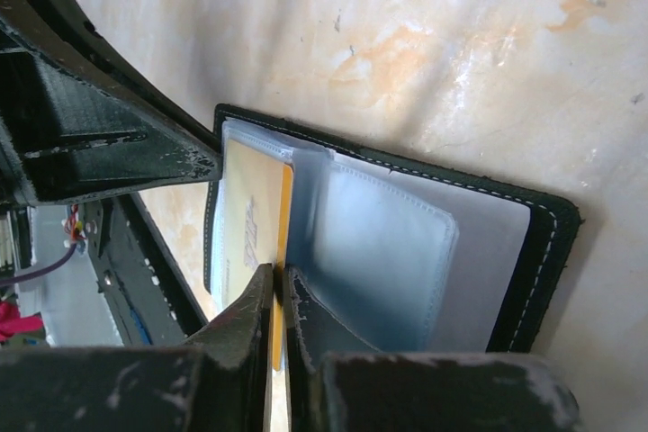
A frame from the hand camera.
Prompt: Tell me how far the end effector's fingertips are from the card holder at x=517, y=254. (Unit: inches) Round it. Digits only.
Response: 3

